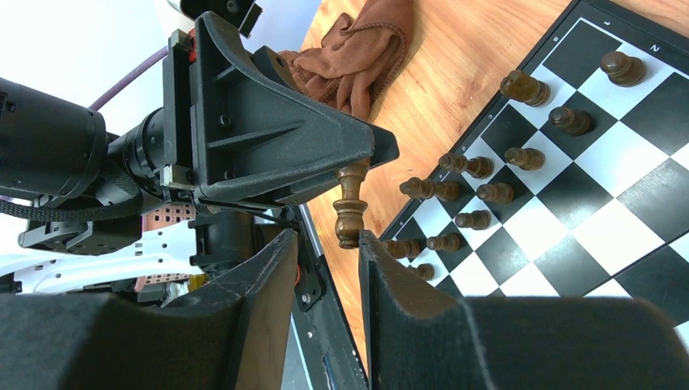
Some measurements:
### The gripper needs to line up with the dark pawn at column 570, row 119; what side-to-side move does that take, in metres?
0.138 m to the right.

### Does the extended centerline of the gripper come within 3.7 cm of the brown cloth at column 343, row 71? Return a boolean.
False

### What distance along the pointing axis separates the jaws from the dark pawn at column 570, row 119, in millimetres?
80 mm.

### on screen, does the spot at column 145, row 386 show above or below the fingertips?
Below.

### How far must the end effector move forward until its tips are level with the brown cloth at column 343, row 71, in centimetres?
27.6 cm.

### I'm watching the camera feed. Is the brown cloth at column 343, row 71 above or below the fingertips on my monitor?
Above.

